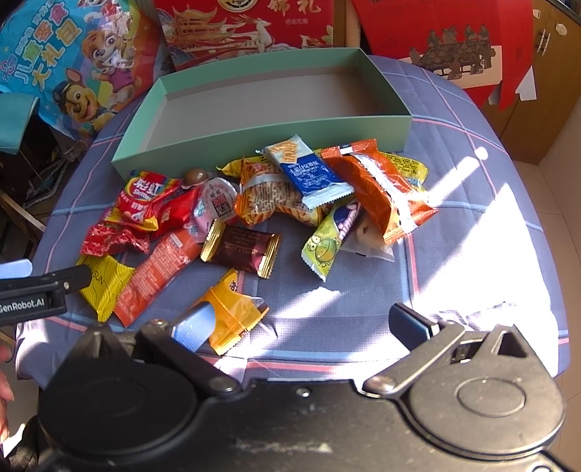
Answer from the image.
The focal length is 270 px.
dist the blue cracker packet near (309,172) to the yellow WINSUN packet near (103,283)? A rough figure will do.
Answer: 0.24 m
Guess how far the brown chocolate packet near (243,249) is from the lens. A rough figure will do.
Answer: 0.26 m
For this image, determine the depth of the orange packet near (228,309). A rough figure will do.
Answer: 0.21 m
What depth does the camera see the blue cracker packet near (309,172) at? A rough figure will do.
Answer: 0.25 m
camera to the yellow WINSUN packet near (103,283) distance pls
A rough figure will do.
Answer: 0.23 m
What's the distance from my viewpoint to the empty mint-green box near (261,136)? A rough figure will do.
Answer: 0.29 m
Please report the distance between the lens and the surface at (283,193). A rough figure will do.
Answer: 0.25 m
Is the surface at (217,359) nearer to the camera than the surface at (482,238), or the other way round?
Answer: the surface at (217,359)
